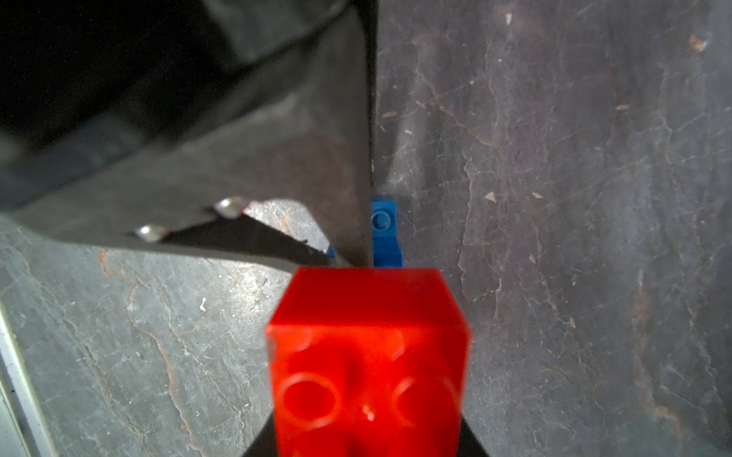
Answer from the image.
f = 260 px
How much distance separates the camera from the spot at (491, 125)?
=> 5.1 inches
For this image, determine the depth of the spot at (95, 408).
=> 6.6 inches
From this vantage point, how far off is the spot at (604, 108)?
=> 5.0 inches
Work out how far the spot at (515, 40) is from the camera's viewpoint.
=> 4.7 inches
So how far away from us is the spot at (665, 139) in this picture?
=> 5.2 inches
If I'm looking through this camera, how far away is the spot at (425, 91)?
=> 4.9 inches
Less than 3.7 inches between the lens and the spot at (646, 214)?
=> No
